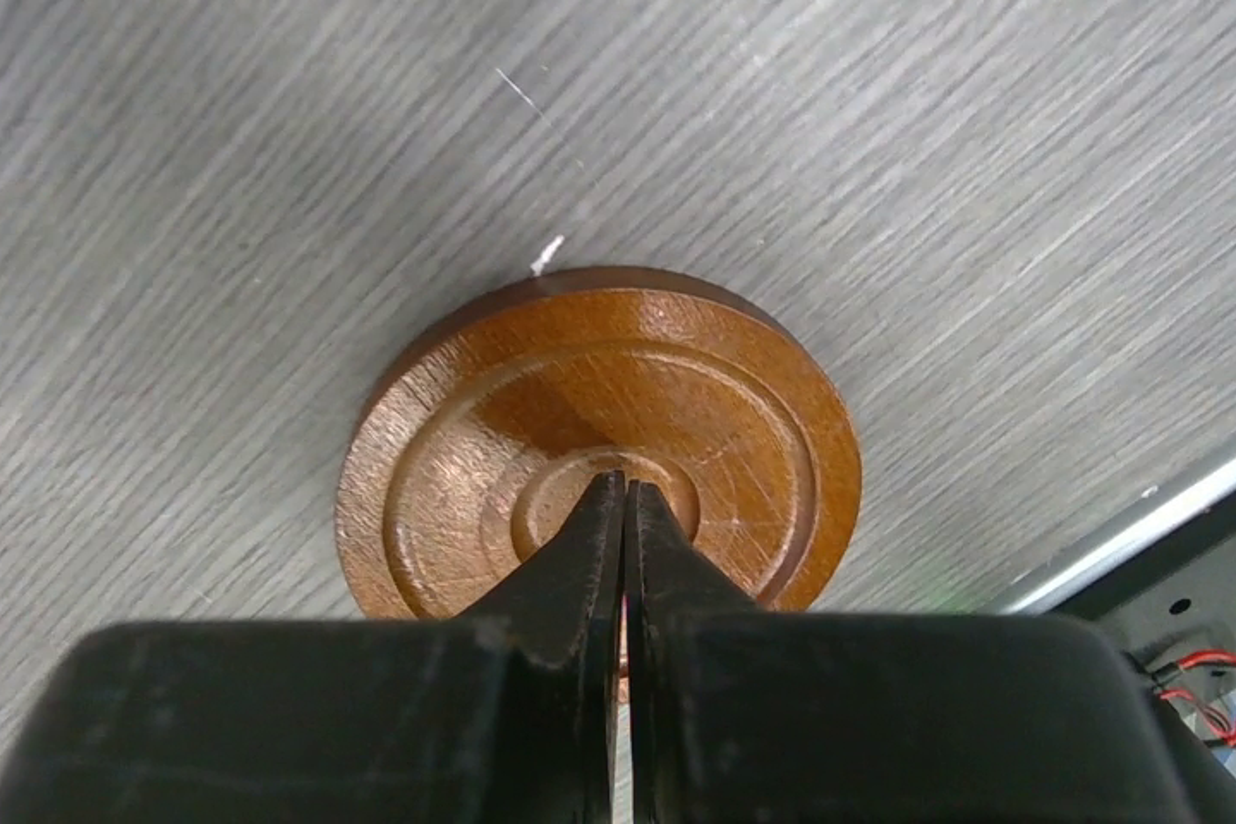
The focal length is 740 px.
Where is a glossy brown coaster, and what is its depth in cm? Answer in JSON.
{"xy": [599, 369], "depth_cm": 14.0}
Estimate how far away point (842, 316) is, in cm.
15.1
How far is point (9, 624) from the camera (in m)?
0.158
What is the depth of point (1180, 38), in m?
0.133
